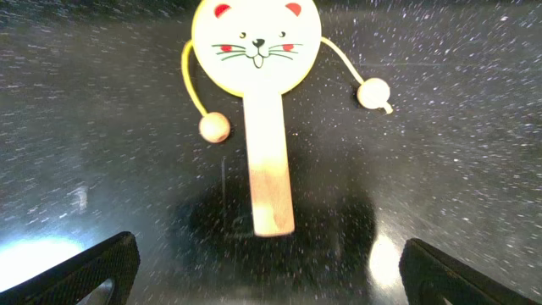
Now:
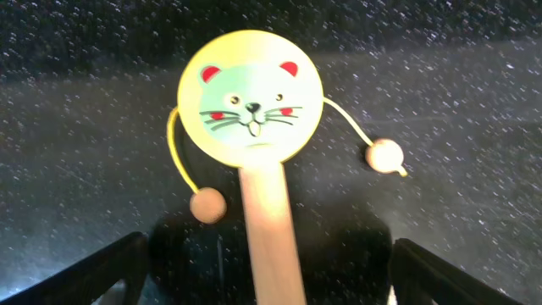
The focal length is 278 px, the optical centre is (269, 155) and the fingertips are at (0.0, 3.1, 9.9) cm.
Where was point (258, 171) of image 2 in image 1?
[259, 98]
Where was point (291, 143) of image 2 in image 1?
[290, 76]
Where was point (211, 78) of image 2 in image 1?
[222, 14]
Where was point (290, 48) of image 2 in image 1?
out of view
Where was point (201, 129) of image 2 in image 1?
[212, 60]
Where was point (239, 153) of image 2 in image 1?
[243, 81]
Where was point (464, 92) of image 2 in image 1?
[456, 42]
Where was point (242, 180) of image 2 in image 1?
[245, 107]
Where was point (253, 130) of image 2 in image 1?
[257, 62]
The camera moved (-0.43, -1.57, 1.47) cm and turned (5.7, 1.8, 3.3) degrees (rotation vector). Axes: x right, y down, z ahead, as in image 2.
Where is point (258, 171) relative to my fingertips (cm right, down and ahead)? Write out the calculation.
Match in image 1: (259, 98)
Lens distortion: small
With the camera's turn undone = (259, 98) rotated by (-5.7, -1.8, -3.3) degrees = (248, 127)
Disparity in y = 127 - 171 = -44 px
Pixels from centre = 127 - 155 = -28 px
Depth = (focal length · move down - pixels from centre · move ahead) / disparity = (278 · (-1.57) - (-28) · 1.47) / (-44) = (-436.46 - (-41.16)) / (-44) = -395.3 / (-44) = 9.0 cm
Right of the camera = (x - centre x) · depth / focal length = (258 - 269) · 9.0 / 278 = -0.4 cm
Down from the camera = (y - centre y) · depth / focal length = (171 - 155) · 9.0 / 278 = 0.5 cm
Offset = (right, down, depth) - fingertips = (-0.4, 0.5, 9.0) - (0.0, 3.1, 9.9) = (-0.4, -2.6, -0.9) cm
Between the fingers? no
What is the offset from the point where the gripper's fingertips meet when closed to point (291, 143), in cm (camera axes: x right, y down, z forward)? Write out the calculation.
Match in image 1: (290, 76)
Lens distortion: small
With the camera's turn undone = (290, 76) rotated by (-5.7, -1.8, -3.3) degrees = (277, 104)
Disparity in y = 104 - 143 = -39 px
Pixels from centre = 104 - 155 = -51 px
Depth = (focal length · move down - pixels from centre · move ahead) / disparity = (278 · (-1.57) - (-51) · 1.47) / (-39) = (-436.46 - (-74.97)) / (-39) = -361.49 / (-39) = 9.3 cm
Right of the camera = (x - centre x) · depth / focal length = (291 - 269) · 9.3 / 278 = 0.7 cm
Down from the camera = (y - centre y) · depth / focal length = (143 - 155) · 9.3 / 278 = -0.4 cm
Offset = (right, down, depth) - fingertips = (0.7, -0.4, 9.3) - (0.0, 3.1, 9.9) = (0.7, -3.5, -0.6) cm
Between the fingers? no
